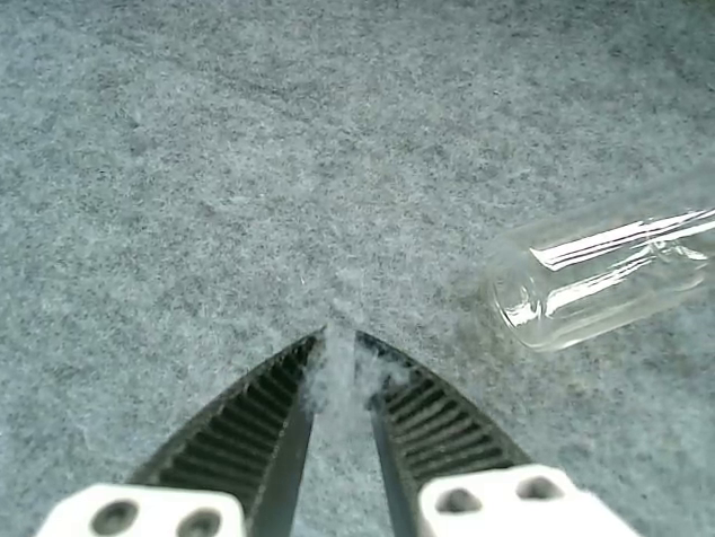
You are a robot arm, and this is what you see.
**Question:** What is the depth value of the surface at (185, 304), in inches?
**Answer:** 7.3 in or so.

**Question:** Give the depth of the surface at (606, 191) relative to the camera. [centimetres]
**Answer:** Estimated at 20.6 cm.

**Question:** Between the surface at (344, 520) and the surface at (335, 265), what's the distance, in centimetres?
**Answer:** I get 8.6 cm.

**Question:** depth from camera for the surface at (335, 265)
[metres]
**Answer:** I'd estimate 0.191 m.

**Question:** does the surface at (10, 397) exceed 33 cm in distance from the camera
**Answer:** No.

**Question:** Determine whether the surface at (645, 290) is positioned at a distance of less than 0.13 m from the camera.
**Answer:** No.

